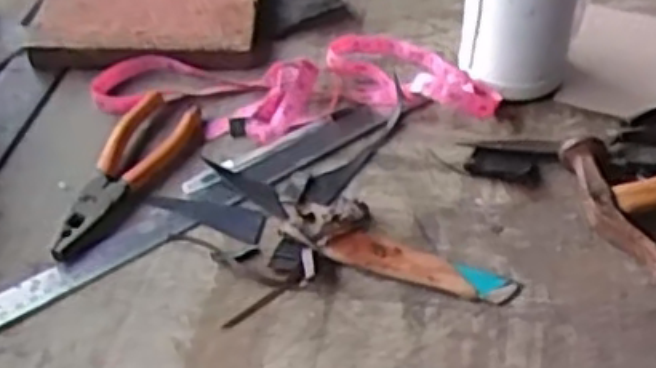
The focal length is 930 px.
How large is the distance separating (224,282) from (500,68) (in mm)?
283

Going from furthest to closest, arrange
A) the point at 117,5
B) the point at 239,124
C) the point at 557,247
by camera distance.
the point at 117,5, the point at 239,124, the point at 557,247

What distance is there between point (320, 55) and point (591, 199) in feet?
0.923

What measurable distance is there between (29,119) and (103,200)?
13.3 cm

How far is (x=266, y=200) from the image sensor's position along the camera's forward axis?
2.157 feet

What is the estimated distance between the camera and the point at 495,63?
724 mm

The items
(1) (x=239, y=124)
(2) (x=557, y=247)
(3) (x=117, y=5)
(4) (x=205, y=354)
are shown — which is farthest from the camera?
(3) (x=117, y=5)

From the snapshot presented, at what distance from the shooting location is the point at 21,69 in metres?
0.778

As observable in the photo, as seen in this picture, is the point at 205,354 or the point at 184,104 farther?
the point at 184,104

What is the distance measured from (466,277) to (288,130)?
0.193 m

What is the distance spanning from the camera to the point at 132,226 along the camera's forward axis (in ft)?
2.091

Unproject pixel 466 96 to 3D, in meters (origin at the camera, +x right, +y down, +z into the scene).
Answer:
(0.104, -0.065, 0.696)

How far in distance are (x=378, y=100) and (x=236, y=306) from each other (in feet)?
0.769

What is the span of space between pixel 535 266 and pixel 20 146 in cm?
39.4

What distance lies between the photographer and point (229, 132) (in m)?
0.713

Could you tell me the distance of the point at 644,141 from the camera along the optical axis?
0.697 meters

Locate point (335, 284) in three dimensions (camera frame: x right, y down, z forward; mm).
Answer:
(5, 64, 596)

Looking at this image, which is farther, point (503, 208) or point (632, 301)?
point (503, 208)

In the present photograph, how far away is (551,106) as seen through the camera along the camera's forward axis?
0.736 meters

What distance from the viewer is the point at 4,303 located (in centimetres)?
58.4

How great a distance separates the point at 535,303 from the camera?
58.5 centimetres

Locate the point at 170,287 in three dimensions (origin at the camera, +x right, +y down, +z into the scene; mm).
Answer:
(-101, 66, 598)

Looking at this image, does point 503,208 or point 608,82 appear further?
point 608,82
